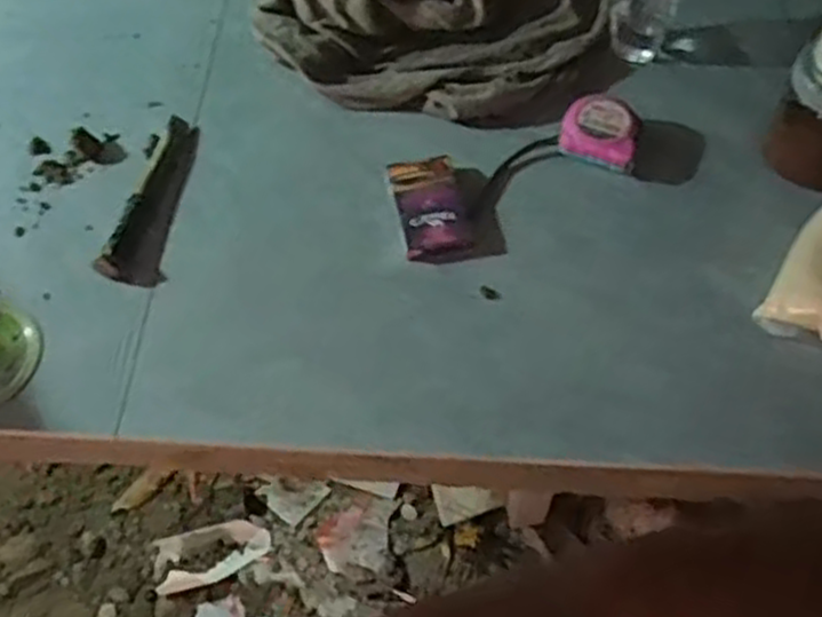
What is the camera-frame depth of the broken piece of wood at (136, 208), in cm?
79.5
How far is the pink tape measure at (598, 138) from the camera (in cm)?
81.7
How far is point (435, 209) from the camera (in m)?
0.773
